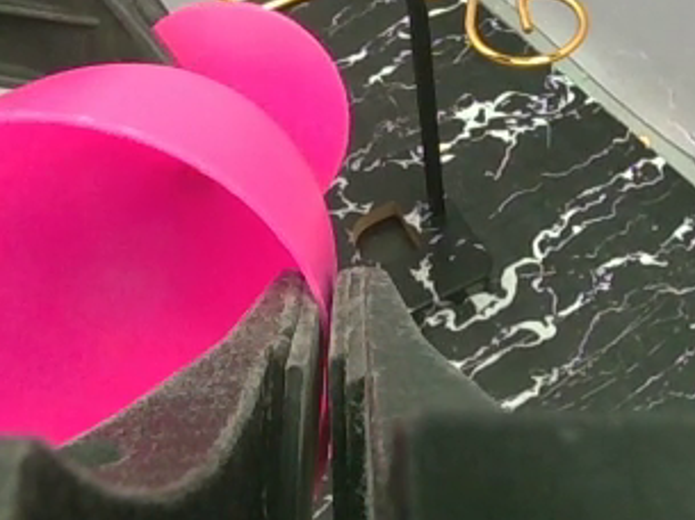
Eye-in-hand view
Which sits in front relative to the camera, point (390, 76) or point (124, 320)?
point (124, 320)
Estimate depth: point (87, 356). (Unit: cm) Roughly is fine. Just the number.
19
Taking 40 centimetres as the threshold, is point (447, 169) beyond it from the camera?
yes
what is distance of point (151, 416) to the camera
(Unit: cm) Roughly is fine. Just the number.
8
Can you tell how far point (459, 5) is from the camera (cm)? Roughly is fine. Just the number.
84
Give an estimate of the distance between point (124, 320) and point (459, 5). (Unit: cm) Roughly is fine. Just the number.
72
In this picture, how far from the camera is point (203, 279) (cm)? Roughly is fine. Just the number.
19
